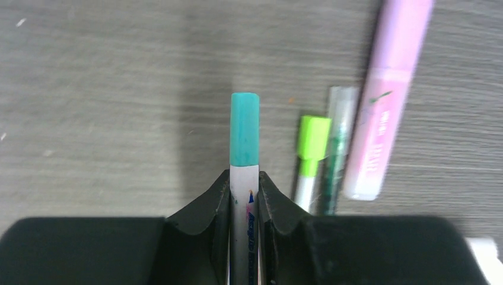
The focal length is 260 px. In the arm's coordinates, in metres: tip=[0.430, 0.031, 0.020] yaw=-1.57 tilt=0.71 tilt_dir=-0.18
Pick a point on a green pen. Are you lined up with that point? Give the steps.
Green pen: pixel (343, 101)
Spot straight below the gripper: (242, 174)
Gap right in the image ≈ 0.058 m
Gap up in the image ≈ 0.044 m
Image right, in the arm's axes = (cos(yaw), sin(yaw)) = (cos(-1.57), sin(-1.57)) = (0.001, -1.000)
Image up, in the arm's axes = (-sin(yaw), cos(yaw)) = (1.000, 0.001)
Move = gap right × image right + gap up × image up = 0.058 × (0.001, -1.000) + 0.044 × (1.000, 0.001) = (0.044, -0.058) m
Target = tip + move = (0.430, 0.031) + (0.044, -0.058) = (0.474, -0.027) m
Distance to move = √(0.044² + (-0.058)²) = 0.073 m
Lined up (within 0.02 m)? 0.073 ≥ 0.02, so no
